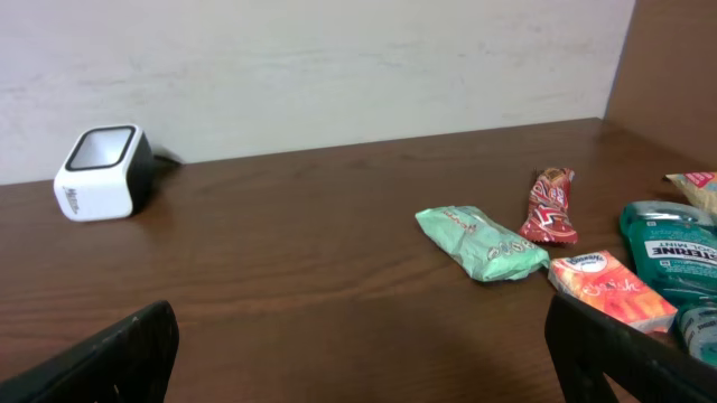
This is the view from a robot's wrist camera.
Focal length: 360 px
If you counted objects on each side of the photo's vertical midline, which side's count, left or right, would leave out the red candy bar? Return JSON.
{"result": "left"}
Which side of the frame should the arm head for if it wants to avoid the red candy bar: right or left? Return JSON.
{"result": "left"}
